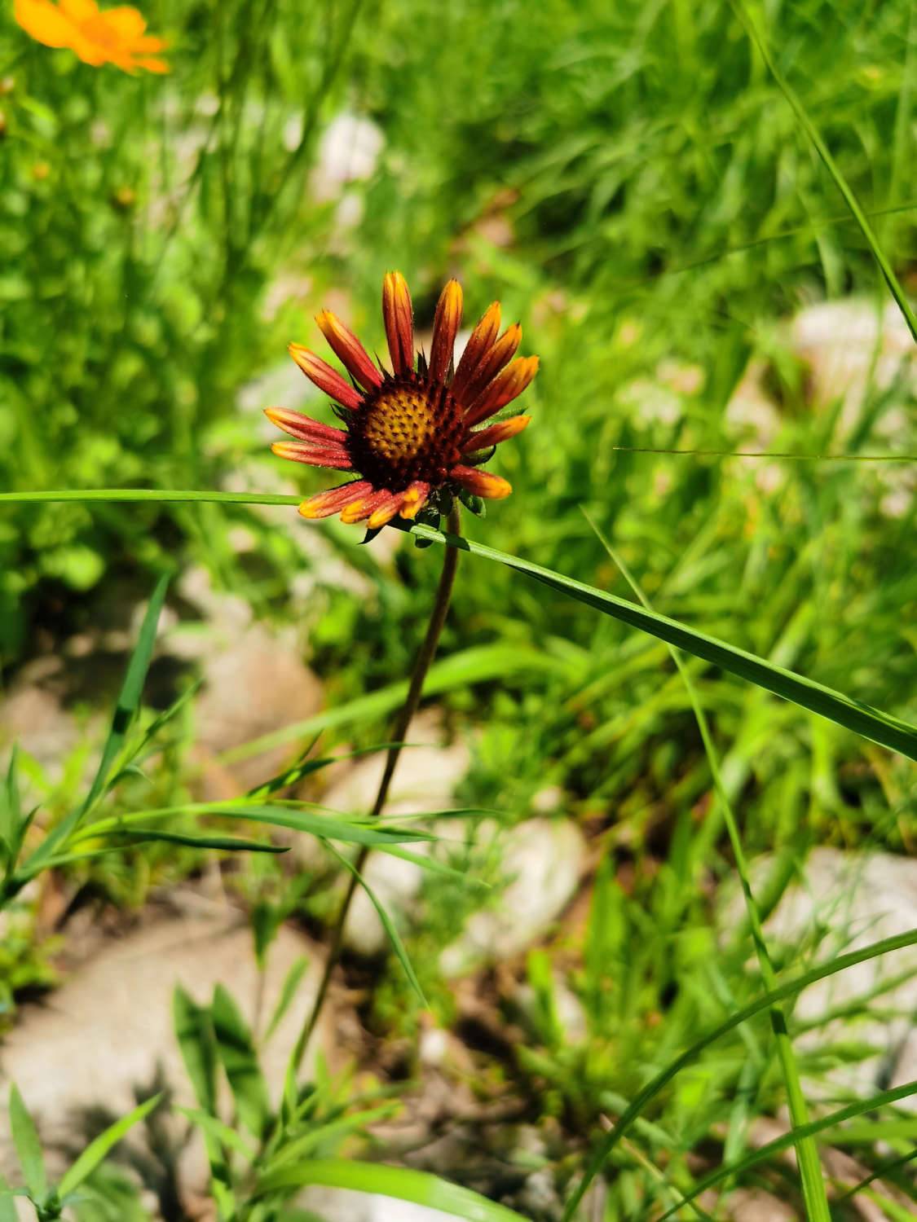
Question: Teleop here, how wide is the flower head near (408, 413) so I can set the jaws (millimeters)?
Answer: Somewhere near 59 mm.

